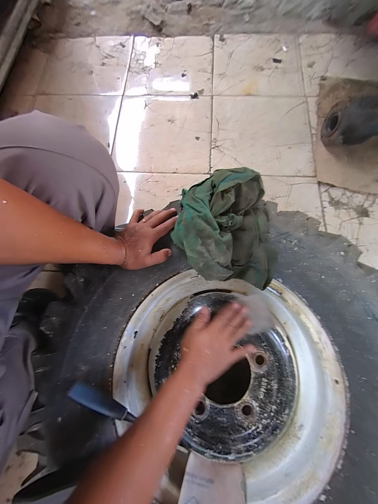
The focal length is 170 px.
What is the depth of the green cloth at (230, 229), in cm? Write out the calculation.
Edges: (223, 168), (223, 281)
Physical size ≈ 22.5 cm
Size in pixels = 281 − 168 = 113 px
Depth = focal length × physical size ÷ size in pixels = 170 × 22.5 ÷ 113 = 33.8 cm
